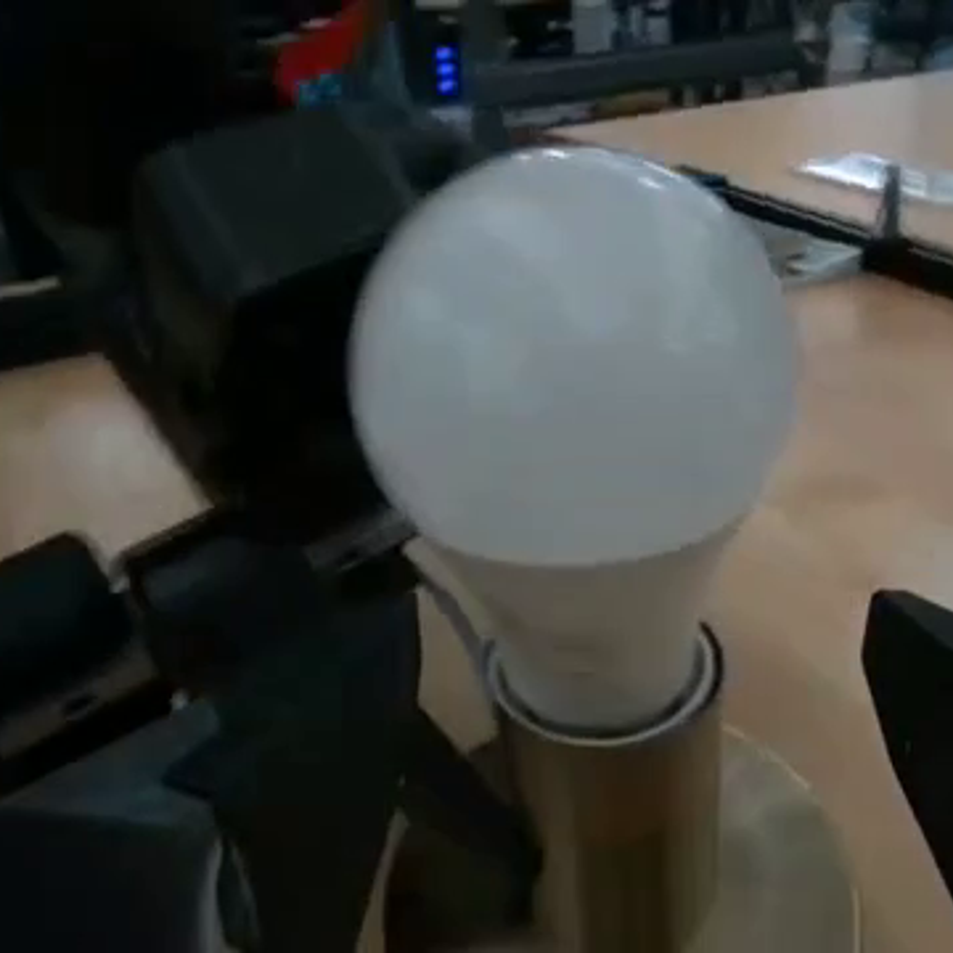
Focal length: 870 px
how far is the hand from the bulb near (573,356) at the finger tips Roughly 3.7 centimeters
